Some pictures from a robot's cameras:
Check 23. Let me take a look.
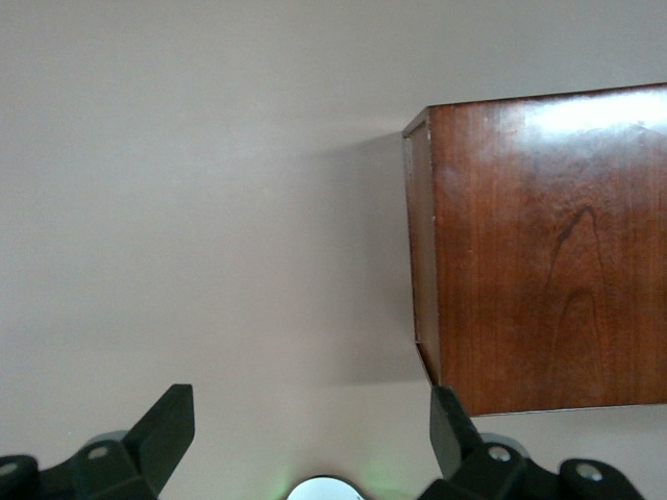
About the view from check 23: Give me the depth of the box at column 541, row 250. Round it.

17 inches

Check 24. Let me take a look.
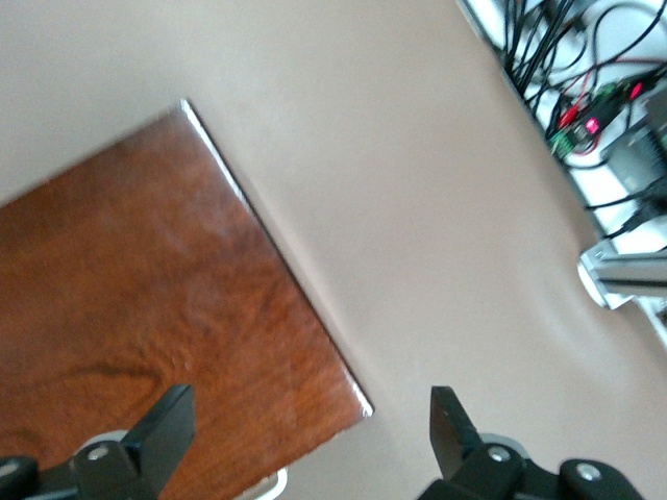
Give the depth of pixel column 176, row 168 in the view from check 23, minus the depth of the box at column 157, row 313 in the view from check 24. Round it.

14 inches

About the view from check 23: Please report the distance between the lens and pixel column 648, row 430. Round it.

27 inches

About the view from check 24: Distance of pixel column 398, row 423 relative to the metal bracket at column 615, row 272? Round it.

12 inches

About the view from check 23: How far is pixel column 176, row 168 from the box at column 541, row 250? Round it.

21 inches

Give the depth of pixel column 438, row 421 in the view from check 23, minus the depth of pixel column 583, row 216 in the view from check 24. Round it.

-15 inches

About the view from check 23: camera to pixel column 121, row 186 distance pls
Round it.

25 inches

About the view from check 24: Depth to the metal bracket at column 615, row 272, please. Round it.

19 inches

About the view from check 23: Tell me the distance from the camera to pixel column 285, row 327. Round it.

27 inches

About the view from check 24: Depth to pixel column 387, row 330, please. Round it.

19 inches

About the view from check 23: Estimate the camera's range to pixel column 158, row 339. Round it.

27 inches

